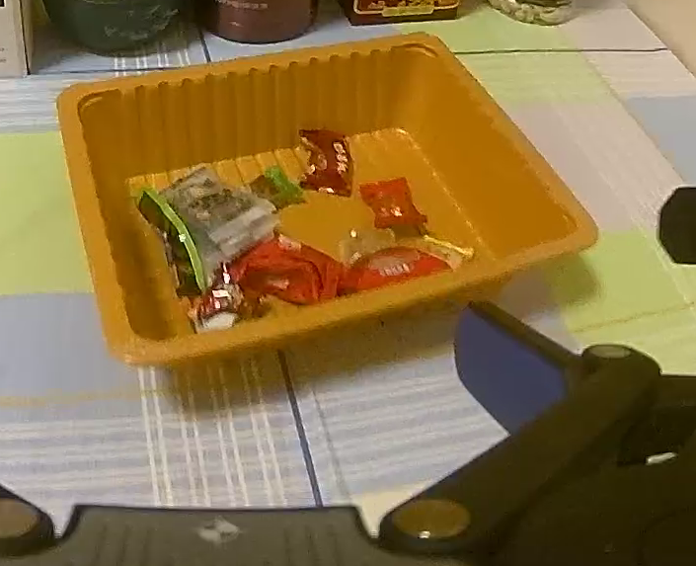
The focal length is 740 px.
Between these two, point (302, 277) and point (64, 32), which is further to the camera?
point (64, 32)

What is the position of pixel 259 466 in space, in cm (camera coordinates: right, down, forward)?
(-4.2, 9.5, 36.9)

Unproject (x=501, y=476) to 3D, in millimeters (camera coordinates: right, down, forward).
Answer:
(17, 21, 76)

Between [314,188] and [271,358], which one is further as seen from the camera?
[314,188]

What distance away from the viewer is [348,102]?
517 millimetres

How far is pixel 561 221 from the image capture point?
42.7cm

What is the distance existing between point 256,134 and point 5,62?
0.212 meters

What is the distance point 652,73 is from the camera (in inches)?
25.87

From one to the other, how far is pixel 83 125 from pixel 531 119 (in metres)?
0.353

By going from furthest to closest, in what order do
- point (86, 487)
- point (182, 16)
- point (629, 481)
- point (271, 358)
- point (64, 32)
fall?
point (182, 16), point (64, 32), point (271, 358), point (86, 487), point (629, 481)

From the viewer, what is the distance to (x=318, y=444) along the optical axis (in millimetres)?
383

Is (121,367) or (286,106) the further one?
(286,106)

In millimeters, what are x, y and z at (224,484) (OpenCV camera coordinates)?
(-58, 103, 359)

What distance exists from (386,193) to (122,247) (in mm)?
177

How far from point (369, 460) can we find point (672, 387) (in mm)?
296

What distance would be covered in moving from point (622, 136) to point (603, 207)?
9.7 centimetres

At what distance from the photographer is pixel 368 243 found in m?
0.455

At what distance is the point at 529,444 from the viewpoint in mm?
81

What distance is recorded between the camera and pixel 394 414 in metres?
0.398

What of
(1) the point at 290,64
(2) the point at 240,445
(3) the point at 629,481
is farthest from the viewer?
(1) the point at 290,64

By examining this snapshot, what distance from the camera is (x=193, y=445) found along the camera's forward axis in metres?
0.369

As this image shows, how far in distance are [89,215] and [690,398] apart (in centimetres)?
33.5

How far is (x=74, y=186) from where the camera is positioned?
15.01 inches
